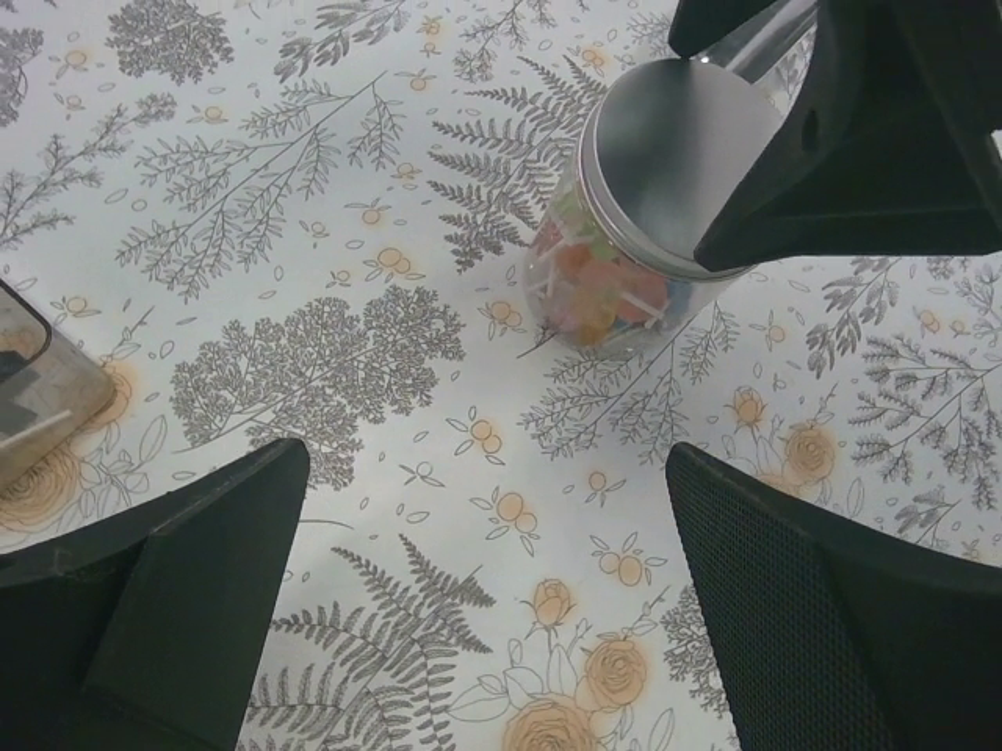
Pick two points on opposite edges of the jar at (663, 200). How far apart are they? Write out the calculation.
Physical span ~ 12.2 cm
Edge pixels: (600, 348), (721, 69)
Apparent span = sqrt((721 - 600)**2 + (348 - 69)**2) = 304 px
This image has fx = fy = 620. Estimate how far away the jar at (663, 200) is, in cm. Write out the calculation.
Depth = focal length * physical span / apparent span = 620 * 12.2 / 304 = 24.9 cm
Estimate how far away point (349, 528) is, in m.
0.258
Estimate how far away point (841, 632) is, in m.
0.077
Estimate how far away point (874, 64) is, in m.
0.108
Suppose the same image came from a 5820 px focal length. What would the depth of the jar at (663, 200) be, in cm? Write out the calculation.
Depth = focal length * physical span / apparent span = 5820 * 12.2 / 304 = 233.6 cm
